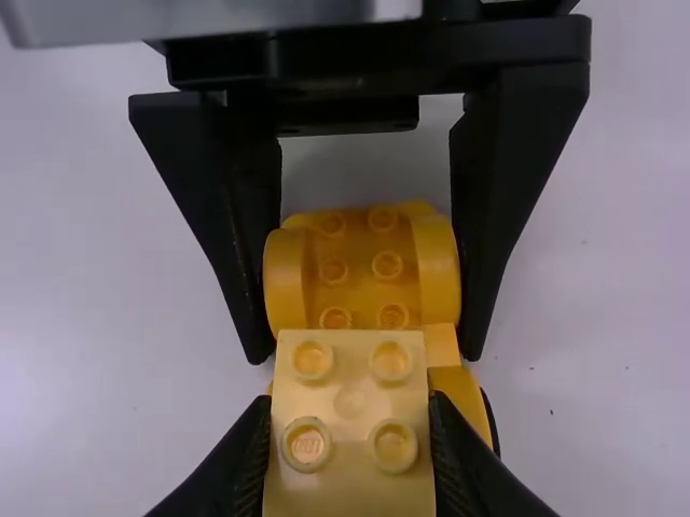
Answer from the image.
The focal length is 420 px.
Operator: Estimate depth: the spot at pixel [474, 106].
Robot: It's roughly 10.4 centimeters from the lens.
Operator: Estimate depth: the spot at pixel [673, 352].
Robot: It's roughly 13.1 centimeters from the lens.
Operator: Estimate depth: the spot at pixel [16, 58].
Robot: It's roughly 21.6 centimeters from the lens.
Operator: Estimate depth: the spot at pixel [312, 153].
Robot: It's roughly 17.5 centimeters from the lens.
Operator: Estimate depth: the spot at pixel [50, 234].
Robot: It's roughly 16.8 centimeters from the lens.
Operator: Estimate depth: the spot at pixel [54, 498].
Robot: It's roughly 12.8 centimeters from the lens.
